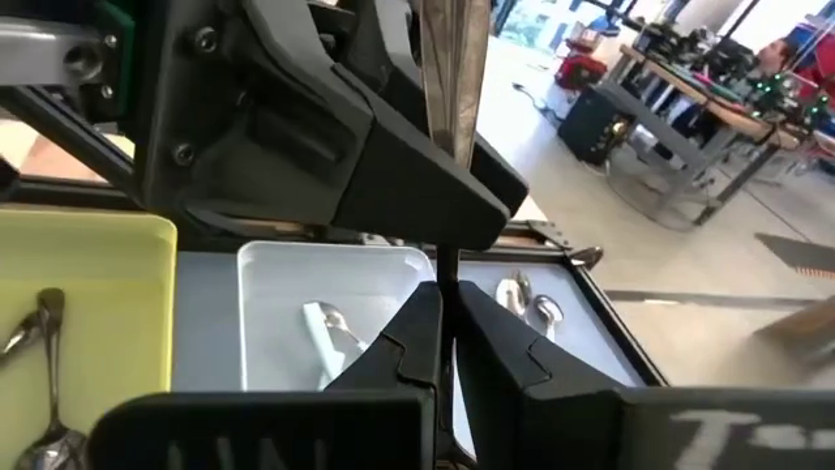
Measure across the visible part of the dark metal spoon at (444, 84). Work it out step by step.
Actual span ≈ 1.3 cm
Edges: (423, 84), (482, 84)
Span in the image = 482 - 423 = 59 px
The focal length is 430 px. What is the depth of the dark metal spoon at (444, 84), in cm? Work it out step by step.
Depth = focal length × actual span / span in the image = 430 × 1.3 / 59 = 9.5 cm
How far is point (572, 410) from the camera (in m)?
0.05
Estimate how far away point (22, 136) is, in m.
0.45
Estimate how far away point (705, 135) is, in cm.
298.7
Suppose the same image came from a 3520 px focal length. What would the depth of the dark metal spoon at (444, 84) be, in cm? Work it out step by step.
Depth = focal length × actual span / span in the image = 3520 × 1.3 / 59 = 77.6 cm
